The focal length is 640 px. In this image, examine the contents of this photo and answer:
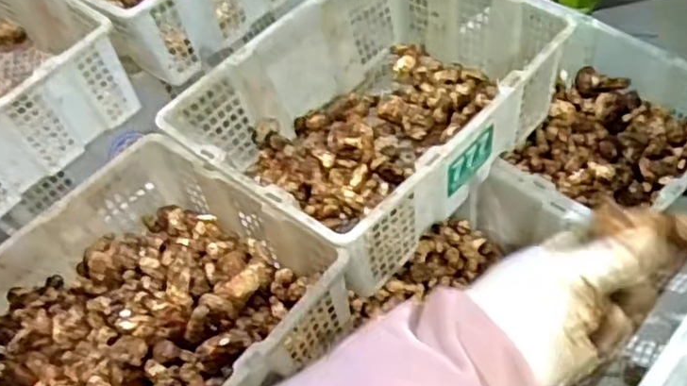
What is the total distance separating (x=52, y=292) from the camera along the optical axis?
2.650ft

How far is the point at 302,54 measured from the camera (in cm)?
101.0

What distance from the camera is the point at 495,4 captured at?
96.9 cm

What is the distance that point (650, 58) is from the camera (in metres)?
1.068

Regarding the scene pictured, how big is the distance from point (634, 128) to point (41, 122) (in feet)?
3.024

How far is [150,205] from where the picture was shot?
0.954 meters

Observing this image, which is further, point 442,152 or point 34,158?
point 34,158

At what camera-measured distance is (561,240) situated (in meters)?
0.396

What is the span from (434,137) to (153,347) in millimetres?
507

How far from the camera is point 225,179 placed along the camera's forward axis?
2.658ft

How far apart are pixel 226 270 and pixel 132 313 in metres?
0.116

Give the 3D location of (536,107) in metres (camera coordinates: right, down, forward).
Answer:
(0.295, -0.130, 0.971)

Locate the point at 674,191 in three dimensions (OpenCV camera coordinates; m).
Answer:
(0.468, -0.005, 0.864)

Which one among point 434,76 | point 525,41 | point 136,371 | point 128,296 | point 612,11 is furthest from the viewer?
point 612,11

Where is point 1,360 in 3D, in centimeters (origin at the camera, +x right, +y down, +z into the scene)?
(-38.9, 19.7, 78.7)

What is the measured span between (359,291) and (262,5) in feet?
2.165

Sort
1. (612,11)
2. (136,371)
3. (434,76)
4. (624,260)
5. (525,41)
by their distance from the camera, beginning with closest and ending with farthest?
(624,260) → (136,371) → (525,41) → (434,76) → (612,11)

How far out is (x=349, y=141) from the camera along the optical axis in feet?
3.161

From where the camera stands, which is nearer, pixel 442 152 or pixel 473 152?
pixel 442 152

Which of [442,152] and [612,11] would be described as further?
[612,11]

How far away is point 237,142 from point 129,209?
180 mm

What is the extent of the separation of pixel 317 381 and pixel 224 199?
0.570 metres

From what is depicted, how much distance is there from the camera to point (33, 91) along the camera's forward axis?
1001 mm
